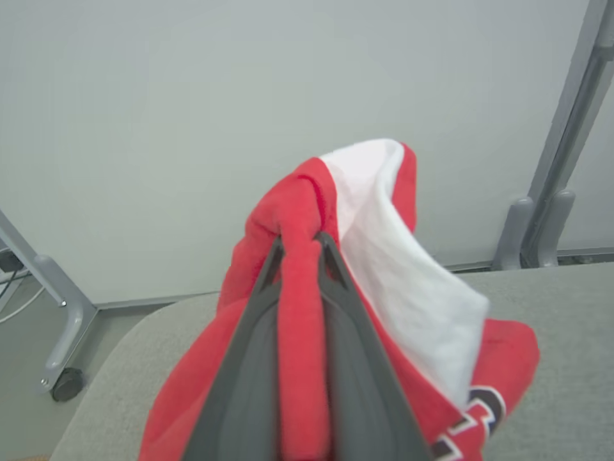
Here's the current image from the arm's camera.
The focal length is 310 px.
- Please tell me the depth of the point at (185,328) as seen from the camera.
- The depth is 0.306 m.
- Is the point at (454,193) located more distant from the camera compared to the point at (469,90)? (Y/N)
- Y
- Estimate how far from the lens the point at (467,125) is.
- I'd say 0.495 m.
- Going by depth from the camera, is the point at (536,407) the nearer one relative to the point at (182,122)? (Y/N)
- Y
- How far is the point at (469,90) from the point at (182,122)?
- Roughly 0.458 m in a straight line.
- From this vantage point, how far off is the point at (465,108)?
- Maybe 0.480 m.
